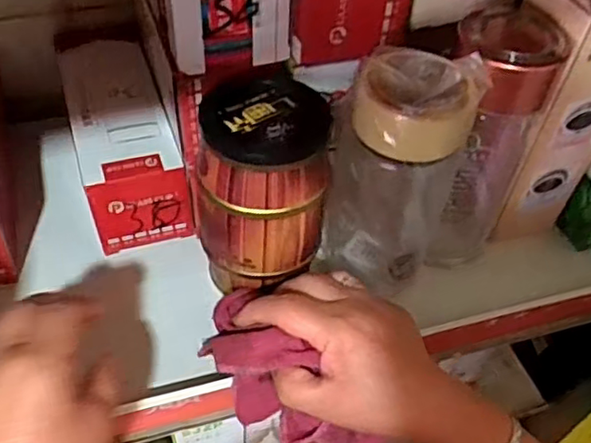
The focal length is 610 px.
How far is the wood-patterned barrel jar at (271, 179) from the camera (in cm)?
39.1
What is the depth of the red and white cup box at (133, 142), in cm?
47.5
